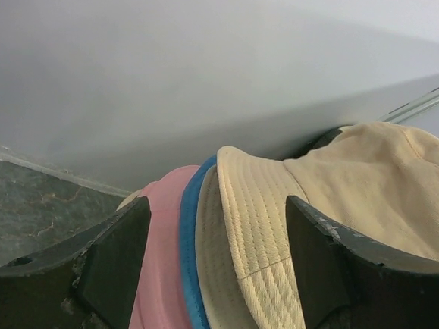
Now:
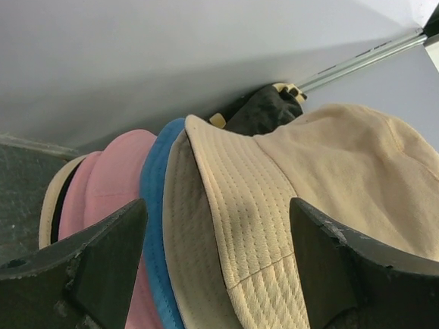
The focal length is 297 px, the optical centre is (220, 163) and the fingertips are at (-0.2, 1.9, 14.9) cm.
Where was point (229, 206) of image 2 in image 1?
[241, 211]
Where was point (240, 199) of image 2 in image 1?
[252, 206]
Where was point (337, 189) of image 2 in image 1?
[351, 196]
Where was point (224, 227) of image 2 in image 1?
[235, 227]
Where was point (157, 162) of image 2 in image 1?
[197, 183]
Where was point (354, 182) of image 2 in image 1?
[369, 189]
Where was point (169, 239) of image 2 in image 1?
[199, 244]
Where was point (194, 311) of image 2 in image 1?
[217, 308]
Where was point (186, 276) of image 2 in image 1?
[213, 276]
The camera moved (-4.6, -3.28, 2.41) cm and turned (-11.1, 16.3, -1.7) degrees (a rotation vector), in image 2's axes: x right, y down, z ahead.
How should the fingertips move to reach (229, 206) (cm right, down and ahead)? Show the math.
Match in image 1: (241, 211)
Lens distortion: small
Without the rotation = (241, 211) rotated by (11.1, -16.3, 1.7) degrees = (155, 152)
Shift in x = 155 − 229 = -74 px
Pixels from centre = 155 − 220 = -65 px
Depth = (focal length × move right − pixels from centre × move ahead) / shift = (297 × (-4.6) − (-65) × 2.41) / (-74) = (-1366.2 − (-156.65)) / (-74) = -1209.55 / (-74) = 16.3 cm
Right of the camera = (x − centre x) × depth / focal length = (229 − 220) × 16.3 / 297 = 0.5 cm
Down from the camera = (y − centre y) × depth / focal length = (206 − 163) × 16.3 / 297 = 2.4 cm
Offset = (right, down, depth) − fingertips = (0.5, 2.4, 16.3) − (-0.2, 1.9, 14.9) = (0.7, 0.5, 1.4) cm
Would the fingertips close on that exact spot? maybe
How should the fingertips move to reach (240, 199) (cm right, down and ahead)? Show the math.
Match in image 1: (252, 206)
Lens distortion: small
Without the rotation = (252, 206) rotated by (11.1, -16.3, 1.7) degrees = (166, 148)
Shift in x = 166 − 240 = -74 px
Pixels from centre = 166 − 220 = -54 px
Depth = (focal length × move right − pixels from centre × move ahead) / shift = (297 × (-4.6) − (-54) × 2.41) / (-74) = (-1366.2 − (-130.14)) / (-74) = -1236.06 / (-74) = 16.7 cm
Right of the camera = (x − centre x) × depth / focal length = (240 − 220) × 16.7 / 297 = 1.1 cm
Down from the camera = (y − centre y) × depth / focal length = (199 − 163) × 16.7 / 297 = 2.0 cm
Offset = (right, down, depth) − fingertips = (1.1, 2.0, 16.7) − (-0.2, 1.9, 14.9) = (1.3, 0.1, 1.8) cm
Would the fingertips close on that exact spot? maybe
